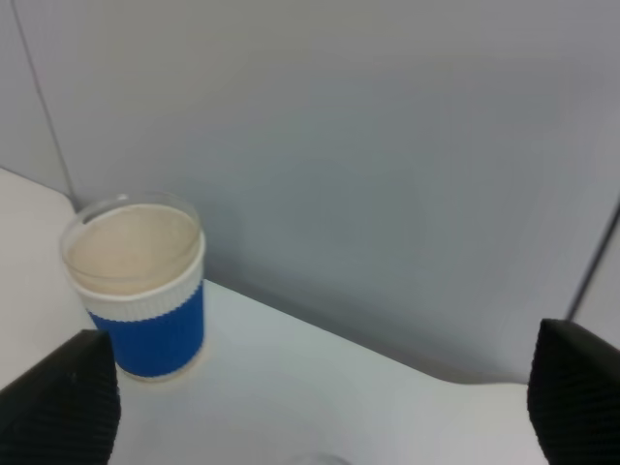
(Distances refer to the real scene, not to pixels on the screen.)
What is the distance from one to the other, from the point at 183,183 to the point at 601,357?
363 mm

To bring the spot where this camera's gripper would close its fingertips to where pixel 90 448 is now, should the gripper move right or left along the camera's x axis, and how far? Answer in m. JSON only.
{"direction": "left", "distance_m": 0.043}

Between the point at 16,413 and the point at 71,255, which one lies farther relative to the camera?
the point at 71,255

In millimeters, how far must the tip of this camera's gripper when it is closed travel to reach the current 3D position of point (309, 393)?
251

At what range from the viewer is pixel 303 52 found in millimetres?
302

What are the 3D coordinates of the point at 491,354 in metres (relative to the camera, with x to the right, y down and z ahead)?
(0.116, 0.074, 0.370)

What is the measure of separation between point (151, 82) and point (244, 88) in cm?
7.7

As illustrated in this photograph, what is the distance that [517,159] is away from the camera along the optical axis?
0.275 m

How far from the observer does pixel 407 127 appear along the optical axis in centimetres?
29.6

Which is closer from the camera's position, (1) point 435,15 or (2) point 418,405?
(1) point 435,15

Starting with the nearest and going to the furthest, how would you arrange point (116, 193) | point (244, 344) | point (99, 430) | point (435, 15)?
1. point (99, 430)
2. point (435, 15)
3. point (244, 344)
4. point (116, 193)

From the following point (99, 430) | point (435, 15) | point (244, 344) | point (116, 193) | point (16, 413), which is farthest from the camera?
point (116, 193)

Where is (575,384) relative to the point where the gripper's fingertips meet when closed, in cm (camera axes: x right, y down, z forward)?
(4.3, -0.4, -1.5)

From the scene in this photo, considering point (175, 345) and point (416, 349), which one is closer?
point (175, 345)

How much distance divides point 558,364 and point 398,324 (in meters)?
0.292

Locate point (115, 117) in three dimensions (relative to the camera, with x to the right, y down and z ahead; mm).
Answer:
(-138, -85, 423)

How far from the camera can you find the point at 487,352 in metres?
0.370

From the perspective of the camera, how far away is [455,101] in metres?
0.273

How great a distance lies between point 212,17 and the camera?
1.050 feet

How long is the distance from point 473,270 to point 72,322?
0.894 ft

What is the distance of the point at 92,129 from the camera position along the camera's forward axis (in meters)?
0.448

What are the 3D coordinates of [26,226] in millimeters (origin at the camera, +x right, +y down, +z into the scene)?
(-234, -8, 492)

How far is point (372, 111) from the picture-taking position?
302mm

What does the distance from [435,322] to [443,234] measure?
2.97 inches

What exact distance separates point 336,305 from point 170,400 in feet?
0.441

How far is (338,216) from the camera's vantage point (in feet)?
1.194

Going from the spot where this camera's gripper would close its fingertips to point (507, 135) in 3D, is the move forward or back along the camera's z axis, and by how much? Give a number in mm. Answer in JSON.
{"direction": "forward", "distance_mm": 151}
